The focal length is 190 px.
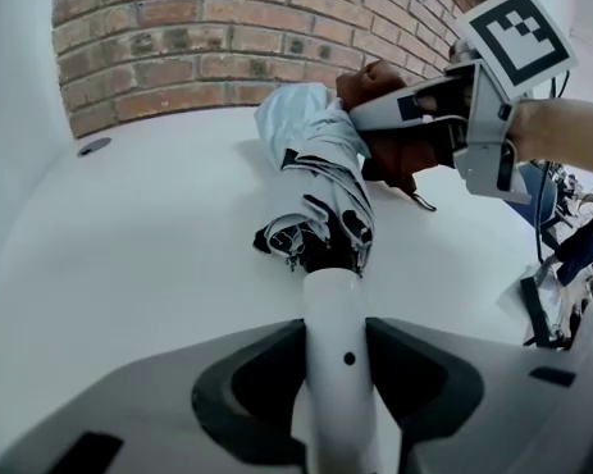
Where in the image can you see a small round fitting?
(95, 146)

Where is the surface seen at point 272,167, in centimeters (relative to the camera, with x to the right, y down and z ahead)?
(-3.3, -8.9, 24.4)

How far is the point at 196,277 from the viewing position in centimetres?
14.0

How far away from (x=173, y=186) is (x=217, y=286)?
0.138 m

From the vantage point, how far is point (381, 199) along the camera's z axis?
219 millimetres

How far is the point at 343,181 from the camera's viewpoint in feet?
0.411

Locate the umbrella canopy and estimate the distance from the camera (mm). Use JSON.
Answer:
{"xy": [318, 160], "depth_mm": 131}

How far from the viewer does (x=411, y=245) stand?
173 millimetres

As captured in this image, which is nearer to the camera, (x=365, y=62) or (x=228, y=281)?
(x=228, y=281)

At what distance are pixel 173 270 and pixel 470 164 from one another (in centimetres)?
25.5

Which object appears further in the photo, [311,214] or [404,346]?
[311,214]

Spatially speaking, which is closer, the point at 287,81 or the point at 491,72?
the point at 491,72

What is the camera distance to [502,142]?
83mm

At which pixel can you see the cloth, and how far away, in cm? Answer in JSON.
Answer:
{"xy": [393, 155], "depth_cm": 16.2}

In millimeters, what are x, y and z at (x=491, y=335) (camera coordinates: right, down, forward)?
(160, 90, 107)

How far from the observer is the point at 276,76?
1.260 ft

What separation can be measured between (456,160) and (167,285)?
256 millimetres

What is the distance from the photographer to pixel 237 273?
14.5 cm

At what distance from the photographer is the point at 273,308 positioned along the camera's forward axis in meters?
0.130

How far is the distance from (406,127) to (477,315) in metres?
0.183
